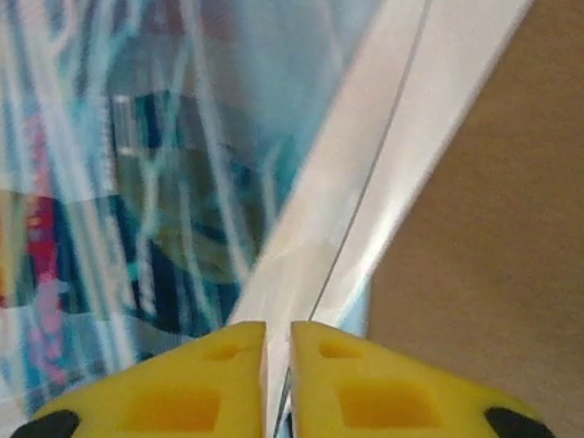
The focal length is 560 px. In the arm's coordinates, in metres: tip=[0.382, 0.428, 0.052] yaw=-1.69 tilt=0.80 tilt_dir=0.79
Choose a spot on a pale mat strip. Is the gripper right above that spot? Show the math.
Pale mat strip: pixel (445, 25)
Going straight down, the gripper lands at: (368, 306)
Error right in the image: about 0.019 m
Error up in the image: about 0.055 m
Image right, in the arm's axes = (cos(yaw), sin(yaw)) = (cos(-1.69), sin(-1.69)) = (-0.119, -0.993)
Image up, in the arm's axes = (-sin(yaw), cos(yaw)) = (0.993, -0.119)
Move = error right * image right + error up * image up = 0.019 * (-0.119, -0.993) + 0.055 * (0.993, -0.119) = (0.052, -0.025) m
Goal = tip + move = (0.382, 0.428) + (0.052, -0.025) = (0.434, 0.403) m
Length of the move = sqrt(0.052^2 + (-0.025)^2) = 0.058 m
Lined up (within 0.02 m)? 0.058 >= 0.02, so no
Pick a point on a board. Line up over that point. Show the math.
Board: pixel (574, 152)
Going straight down, the gripper lands at: (368, 306)
Error right in the image: about 0.039 m
Error up in the image: about 0.032 m
Image right, in the arm's axes = (cos(yaw), sin(yaw)) = (cos(-1.69), sin(-1.69)) = (-0.119, -0.993)
Image up, in the arm's axes = (-sin(yaw), cos(yaw)) = (0.993, -0.119)
Move = error right * image right + error up * image up = 0.039 * (-0.119, -0.993) + 0.032 * (0.993, -0.119) = (0.027, -0.043) m
Goal = tip + move = (0.382, 0.428) + (0.027, -0.043) = (0.409, 0.385) m
Length of the move = sqrt(0.027^2 + (-0.043)^2) = 0.051 m
Lined up already (within 0.02 m)? 0.051 >= 0.02, so no
